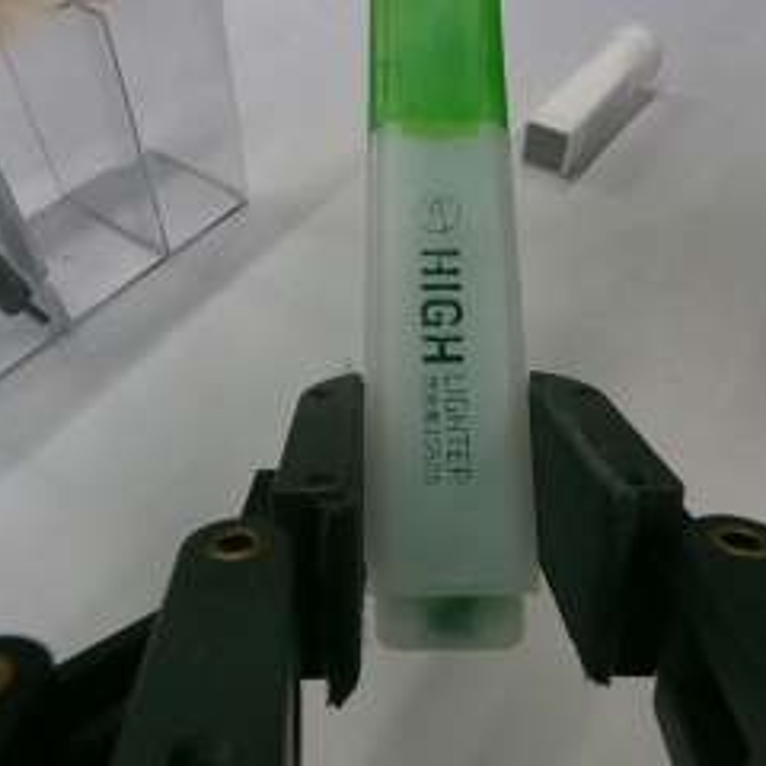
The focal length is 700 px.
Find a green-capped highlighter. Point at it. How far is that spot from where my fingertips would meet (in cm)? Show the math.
Where the fingertips would meet: at (448, 429), depth ≈ 11.4 cm
Green-capped highlighter: at (448, 422), depth ≈ 8.6 cm
Forward = object depth − fingertip depth = 8.6 − 11.4 = -2.8 cm
Right of the fingertips ≈ -0.2 cm
Down from the fingertips ≈ -0.3 cm
Straight-line distance = √(forward² + right² + down²) = √((-2.8)² + (-0.2)² + (-0.3)²) = 2.8 cm
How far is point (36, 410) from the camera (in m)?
0.195
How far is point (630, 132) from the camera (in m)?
0.292
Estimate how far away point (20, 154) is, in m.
0.172
